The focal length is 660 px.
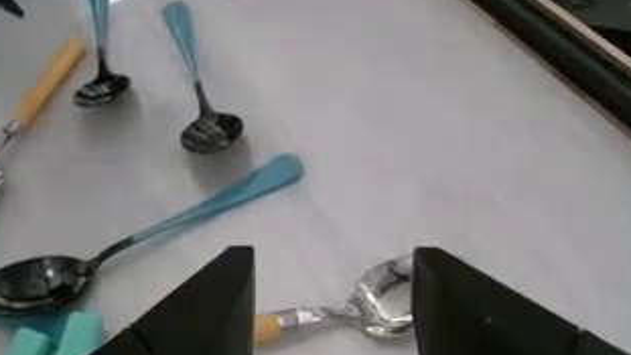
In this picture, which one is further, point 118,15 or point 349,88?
point 118,15

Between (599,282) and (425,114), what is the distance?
14.7cm

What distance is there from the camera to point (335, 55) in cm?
47.3

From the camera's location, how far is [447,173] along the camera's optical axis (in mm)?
394

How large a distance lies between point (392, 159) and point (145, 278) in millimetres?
163

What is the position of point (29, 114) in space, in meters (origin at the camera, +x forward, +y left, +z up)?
(0.461, 0.207, 0.045)

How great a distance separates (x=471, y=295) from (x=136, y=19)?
492 mm

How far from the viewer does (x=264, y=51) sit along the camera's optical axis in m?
0.483

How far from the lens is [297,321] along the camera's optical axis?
0.338m

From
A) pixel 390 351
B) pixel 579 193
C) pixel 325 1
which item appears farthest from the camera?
pixel 325 1

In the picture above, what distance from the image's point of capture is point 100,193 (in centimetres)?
41.1

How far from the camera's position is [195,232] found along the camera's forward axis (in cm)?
38.5

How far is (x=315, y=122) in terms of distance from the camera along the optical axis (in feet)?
1.417

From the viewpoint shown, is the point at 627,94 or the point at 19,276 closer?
the point at 19,276

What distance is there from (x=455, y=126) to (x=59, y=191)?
25.5 centimetres

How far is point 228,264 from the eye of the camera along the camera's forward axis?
0.096m

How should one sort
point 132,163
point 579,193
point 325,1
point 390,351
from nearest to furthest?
point 390,351 < point 579,193 < point 132,163 < point 325,1

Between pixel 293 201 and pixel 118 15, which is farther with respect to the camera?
pixel 118 15

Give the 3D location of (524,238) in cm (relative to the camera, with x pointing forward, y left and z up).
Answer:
(36.1, -11.1, -3.3)

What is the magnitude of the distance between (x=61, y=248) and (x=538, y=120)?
30.0 cm

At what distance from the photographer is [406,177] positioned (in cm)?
39.6

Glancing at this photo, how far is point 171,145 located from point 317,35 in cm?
14.0

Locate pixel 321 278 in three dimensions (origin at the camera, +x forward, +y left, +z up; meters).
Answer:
(0.358, -0.003, -0.055)
